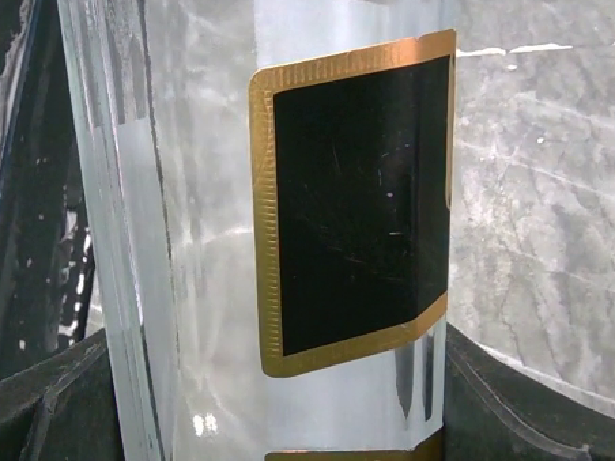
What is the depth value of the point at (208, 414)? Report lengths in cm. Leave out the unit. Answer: 10.6
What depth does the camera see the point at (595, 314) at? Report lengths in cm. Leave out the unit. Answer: 22.3
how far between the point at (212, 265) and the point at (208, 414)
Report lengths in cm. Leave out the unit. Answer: 2.8
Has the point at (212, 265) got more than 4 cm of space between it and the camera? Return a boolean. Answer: true
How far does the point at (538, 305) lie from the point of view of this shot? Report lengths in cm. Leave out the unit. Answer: 22.9
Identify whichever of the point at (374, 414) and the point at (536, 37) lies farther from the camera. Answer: point at (536, 37)
